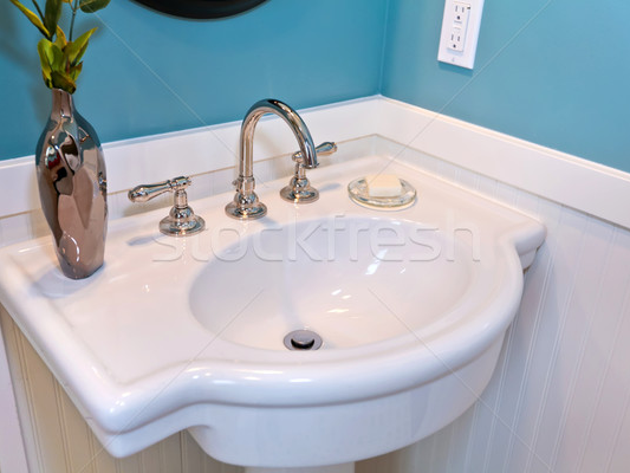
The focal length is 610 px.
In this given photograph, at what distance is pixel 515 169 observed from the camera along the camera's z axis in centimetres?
105

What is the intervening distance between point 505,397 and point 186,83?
0.82 meters

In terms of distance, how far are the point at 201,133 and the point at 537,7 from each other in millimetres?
573

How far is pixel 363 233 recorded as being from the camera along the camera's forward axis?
3.50 ft

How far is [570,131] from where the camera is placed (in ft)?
3.19

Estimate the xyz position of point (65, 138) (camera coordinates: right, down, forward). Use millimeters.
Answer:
(-306, -120, 755)

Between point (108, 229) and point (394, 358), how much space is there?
0.50 m

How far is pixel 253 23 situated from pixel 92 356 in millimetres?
624

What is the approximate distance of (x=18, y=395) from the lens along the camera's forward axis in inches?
38.6

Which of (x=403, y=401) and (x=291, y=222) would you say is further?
(x=291, y=222)

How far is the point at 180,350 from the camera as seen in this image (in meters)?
0.70

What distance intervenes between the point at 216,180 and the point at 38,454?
0.55m

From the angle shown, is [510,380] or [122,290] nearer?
[122,290]

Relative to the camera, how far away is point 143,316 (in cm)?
76

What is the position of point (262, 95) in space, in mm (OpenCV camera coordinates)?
(-93, -252, 1096)

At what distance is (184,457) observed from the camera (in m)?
1.19

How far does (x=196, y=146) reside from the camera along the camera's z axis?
1.03 m

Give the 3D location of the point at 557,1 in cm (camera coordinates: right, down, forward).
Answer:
(37, -36, 94)

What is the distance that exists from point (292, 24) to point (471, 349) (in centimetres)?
66

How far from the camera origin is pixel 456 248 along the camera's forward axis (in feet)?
3.22

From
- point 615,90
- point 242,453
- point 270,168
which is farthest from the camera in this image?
point 270,168

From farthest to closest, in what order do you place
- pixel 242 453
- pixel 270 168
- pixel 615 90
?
pixel 270 168, pixel 615 90, pixel 242 453

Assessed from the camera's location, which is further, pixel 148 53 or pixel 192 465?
pixel 192 465
